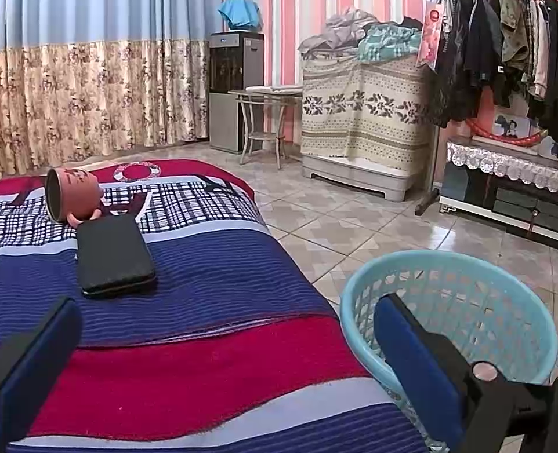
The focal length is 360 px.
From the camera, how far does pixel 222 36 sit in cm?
264.0

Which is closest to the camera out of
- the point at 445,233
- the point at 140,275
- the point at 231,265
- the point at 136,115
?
the point at 140,275

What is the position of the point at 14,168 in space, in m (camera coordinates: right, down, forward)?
(-1.851, -0.379, 1.997)

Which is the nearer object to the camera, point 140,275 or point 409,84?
point 140,275

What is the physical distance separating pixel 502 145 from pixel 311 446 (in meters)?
2.158

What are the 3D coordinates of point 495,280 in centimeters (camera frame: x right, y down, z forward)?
(27.9, 7.4, 39.4)

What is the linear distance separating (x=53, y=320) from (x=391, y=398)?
0.250 m

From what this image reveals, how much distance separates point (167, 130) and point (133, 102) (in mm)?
420

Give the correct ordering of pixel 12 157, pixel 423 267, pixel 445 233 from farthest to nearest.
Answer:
pixel 12 157 → pixel 445 233 → pixel 423 267

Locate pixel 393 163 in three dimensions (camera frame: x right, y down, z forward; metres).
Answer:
(0.668, -0.348, 1.973)

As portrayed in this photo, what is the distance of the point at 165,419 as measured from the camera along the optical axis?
207 mm

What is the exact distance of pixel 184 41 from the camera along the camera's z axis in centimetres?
268.2

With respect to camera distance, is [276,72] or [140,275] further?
[276,72]

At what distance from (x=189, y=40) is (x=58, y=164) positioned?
153.2 cm

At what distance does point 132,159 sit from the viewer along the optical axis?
261.0 centimetres

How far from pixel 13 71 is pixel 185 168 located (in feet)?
7.021

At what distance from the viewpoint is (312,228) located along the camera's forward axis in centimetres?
167.7

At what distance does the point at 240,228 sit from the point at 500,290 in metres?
0.351

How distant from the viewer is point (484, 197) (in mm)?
1756

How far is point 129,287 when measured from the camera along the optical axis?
0.327 m

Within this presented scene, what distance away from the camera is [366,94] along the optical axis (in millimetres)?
1915

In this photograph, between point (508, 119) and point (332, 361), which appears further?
point (508, 119)

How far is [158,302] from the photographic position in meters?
0.323
